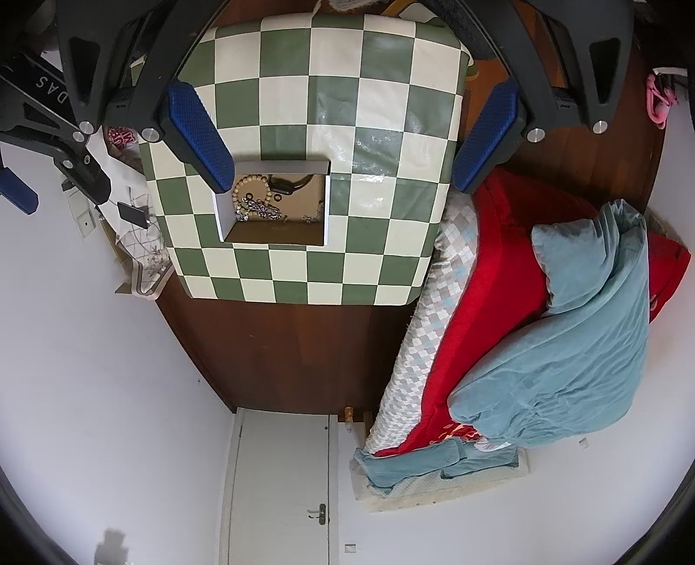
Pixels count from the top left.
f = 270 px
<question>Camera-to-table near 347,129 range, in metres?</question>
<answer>It's roughly 0.373 m from the lens.</answer>
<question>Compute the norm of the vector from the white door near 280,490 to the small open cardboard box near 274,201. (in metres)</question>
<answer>2.229 m or so.</answer>
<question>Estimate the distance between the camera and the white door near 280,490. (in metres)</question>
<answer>That's 1.555 m.</answer>
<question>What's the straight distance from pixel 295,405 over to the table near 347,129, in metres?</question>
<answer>Just about 2.192 m.</answer>
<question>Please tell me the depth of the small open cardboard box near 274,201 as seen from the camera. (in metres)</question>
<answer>Close to 0.448 m.</answer>
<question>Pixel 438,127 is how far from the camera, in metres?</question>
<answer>Maybe 0.365 m.</answer>
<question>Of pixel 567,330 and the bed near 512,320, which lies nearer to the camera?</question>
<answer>Pixel 567,330 is closest.</answer>
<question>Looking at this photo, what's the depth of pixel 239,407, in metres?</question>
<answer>Pixel 239,407 sits about 2.136 m away.</answer>
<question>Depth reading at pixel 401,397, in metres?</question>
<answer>It's roughly 0.948 m from the lens.</answer>
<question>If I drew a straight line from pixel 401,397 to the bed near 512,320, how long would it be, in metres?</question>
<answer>My estimate is 0.561 m.</answer>
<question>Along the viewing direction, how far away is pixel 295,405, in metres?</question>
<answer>Approximately 2.035 m.</answer>
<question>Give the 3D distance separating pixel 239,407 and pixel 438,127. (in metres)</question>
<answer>~2.599 m</answer>
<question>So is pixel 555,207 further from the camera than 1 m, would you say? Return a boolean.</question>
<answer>false</answer>
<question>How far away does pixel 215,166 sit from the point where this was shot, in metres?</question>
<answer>0.093 m.</answer>
